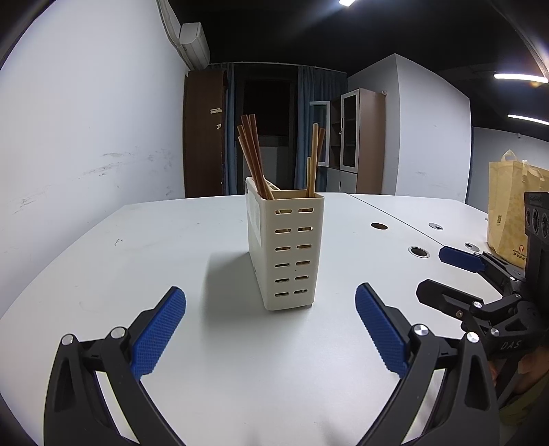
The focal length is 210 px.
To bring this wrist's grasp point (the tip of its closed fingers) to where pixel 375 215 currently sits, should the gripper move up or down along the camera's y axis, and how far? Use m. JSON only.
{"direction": "up", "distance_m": 0.090}

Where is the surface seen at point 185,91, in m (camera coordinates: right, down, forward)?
(-0.893, -1.447, 1.698)

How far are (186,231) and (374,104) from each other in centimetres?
229.6

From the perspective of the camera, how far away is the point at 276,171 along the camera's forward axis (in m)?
3.486

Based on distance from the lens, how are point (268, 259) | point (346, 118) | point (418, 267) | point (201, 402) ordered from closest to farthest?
point (201, 402) < point (268, 259) < point (418, 267) < point (346, 118)

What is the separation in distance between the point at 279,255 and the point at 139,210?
76.5 centimetres

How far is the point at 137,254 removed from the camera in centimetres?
42.2

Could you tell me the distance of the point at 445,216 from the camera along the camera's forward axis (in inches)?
29.16

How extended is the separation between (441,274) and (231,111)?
9.773ft

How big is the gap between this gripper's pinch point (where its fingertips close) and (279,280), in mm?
131

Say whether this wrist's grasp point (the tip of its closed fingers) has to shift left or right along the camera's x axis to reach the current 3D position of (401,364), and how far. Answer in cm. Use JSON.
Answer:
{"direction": "right", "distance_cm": 4.9}

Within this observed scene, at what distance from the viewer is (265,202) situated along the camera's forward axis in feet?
0.722

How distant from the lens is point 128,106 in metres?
0.804

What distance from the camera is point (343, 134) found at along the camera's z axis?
7.300 ft

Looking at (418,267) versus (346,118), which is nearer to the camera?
(418,267)

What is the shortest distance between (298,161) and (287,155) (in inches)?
22.50

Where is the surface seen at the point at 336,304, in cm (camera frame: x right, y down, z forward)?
(9.8, 11.1, 29.9)

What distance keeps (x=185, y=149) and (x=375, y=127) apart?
2.030 m

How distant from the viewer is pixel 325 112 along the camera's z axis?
2.550 metres

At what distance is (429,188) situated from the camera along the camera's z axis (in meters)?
1.952

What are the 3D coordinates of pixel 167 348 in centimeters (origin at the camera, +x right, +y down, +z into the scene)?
(-12.8, 14.4, 20.8)

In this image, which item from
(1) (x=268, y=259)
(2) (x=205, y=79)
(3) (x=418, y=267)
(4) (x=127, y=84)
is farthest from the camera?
(2) (x=205, y=79)

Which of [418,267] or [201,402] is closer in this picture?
[201,402]

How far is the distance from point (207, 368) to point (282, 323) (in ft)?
0.386

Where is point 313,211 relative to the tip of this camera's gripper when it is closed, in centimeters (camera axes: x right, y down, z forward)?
(4.6, -5.7, 9.9)

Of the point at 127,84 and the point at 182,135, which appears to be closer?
the point at 127,84

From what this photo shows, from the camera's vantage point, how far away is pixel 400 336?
64mm
